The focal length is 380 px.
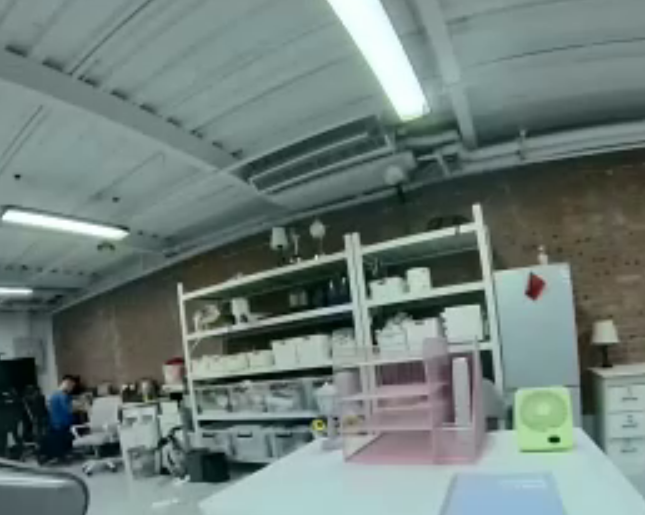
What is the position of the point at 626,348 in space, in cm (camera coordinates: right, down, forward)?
(246.8, 58.8, 249.2)

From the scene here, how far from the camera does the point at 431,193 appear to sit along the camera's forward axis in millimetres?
3559

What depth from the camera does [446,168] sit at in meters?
3.255

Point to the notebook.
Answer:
[506,508]

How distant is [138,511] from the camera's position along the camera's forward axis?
2.406 meters

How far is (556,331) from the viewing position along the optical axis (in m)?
2.283

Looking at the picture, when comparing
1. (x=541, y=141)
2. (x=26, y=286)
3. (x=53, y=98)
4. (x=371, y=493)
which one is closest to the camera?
(x=371, y=493)

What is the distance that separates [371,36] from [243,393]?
292.8 cm

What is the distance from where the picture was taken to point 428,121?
10.568 ft

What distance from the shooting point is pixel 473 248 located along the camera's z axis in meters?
3.146

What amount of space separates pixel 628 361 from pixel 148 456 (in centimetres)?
481.3

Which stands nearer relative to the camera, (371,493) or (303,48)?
(371,493)

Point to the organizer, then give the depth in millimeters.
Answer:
(406,406), 789 millimeters

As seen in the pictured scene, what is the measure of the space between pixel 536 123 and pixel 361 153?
1.624 m

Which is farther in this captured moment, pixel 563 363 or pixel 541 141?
pixel 541 141

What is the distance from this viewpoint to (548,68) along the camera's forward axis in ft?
8.292

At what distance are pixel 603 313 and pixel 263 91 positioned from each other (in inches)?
122.19

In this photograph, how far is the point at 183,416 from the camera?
376.5 cm

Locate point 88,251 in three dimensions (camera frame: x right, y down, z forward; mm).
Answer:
(-3163, -227, 4827)
